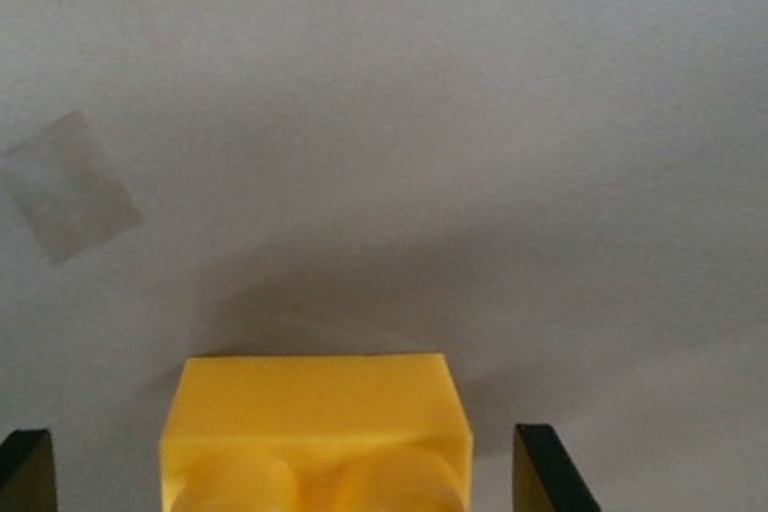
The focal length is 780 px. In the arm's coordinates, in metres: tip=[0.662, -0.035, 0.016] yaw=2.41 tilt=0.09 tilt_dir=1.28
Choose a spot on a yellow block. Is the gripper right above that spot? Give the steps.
Yellow block: at (301, 461)
Where the gripper would land: (287, 441)
Gap right in the picture: about 0.003 m
Gap up in the picture: about 0.001 m
Picture right, in the arm's axes = (cos(yaw), sin(yaw)) = (cos(2.41), sin(2.41)) = (-0.744, 0.668)
Picture up, in the arm's axes = (-sin(yaw), cos(yaw)) = (-0.668, -0.744)
Move = gap right * picture right + gap up * picture up = 0.003 * (-0.744, 0.668) + 0.001 * (-0.668, -0.744) = (-0.003, 0.001) m
Goal = tip + move = (0.662, -0.035) + (-0.003, 0.001) = (0.659, -0.034) m
Length of the move = sqrt((-0.003)^2 + 0.001^2) = 0.003 m
Lined up (within 0.02 m)? 0.003 < 0.02, so yes
